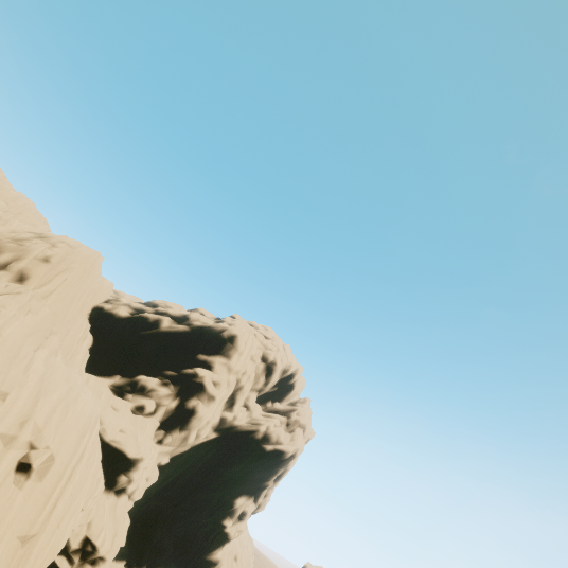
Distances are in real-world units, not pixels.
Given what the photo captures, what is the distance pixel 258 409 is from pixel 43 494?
27.2m

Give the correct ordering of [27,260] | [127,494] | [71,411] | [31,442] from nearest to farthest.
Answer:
1. [31,442]
2. [71,411]
3. [27,260]
4. [127,494]

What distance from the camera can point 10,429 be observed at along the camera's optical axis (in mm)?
14269

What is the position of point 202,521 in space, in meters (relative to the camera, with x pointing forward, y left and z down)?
(38.64, 9.73, 28.15)

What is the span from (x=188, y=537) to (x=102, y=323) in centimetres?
2725

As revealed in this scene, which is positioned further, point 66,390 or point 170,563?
point 170,563

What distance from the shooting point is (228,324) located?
37916mm

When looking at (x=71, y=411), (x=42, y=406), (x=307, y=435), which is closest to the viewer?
(x=42, y=406)

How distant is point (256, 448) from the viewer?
37.4 meters

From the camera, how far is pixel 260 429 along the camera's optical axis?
122 ft

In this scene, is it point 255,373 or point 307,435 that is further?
point 307,435

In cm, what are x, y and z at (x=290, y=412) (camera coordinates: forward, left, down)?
(4231, -64, 1632)

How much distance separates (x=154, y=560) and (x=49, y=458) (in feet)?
95.8

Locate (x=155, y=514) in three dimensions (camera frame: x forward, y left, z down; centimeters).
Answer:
(3630, 1454, 2584)

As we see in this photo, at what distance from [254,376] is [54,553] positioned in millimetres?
25206

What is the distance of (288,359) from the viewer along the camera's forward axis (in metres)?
44.1

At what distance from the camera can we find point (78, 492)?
54.5ft

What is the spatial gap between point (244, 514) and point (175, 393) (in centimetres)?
2293

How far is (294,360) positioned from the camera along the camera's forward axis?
45110 mm

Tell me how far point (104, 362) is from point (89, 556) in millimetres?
14256

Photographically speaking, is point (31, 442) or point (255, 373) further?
point (255, 373)

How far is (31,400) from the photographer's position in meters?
15.6

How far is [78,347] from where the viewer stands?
85.5ft
